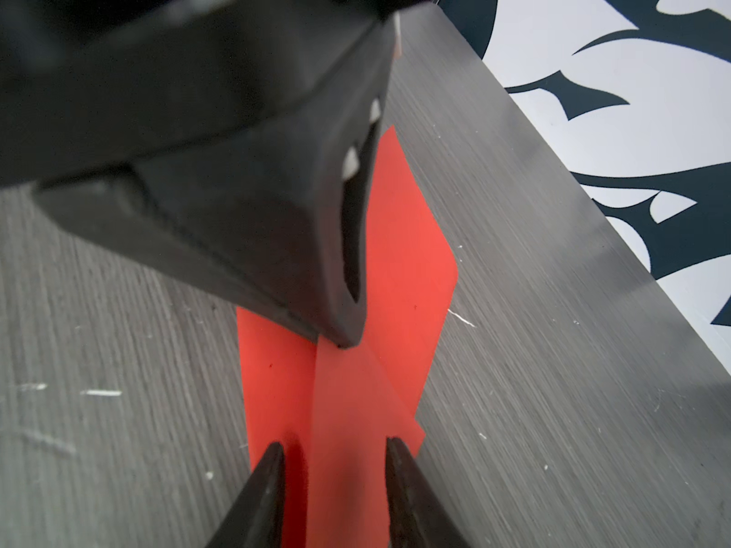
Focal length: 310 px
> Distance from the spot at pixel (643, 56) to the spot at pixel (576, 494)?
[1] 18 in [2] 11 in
1
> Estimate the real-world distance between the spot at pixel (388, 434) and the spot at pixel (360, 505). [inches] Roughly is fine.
1 in.
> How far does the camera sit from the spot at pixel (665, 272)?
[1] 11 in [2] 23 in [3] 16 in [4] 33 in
3
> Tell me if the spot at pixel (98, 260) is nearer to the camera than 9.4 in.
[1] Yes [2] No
1
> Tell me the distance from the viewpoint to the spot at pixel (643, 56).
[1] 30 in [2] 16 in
2
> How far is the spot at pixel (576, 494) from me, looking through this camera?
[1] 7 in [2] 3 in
1
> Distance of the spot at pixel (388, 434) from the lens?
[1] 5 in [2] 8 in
1
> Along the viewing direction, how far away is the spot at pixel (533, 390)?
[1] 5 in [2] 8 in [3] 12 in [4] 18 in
2
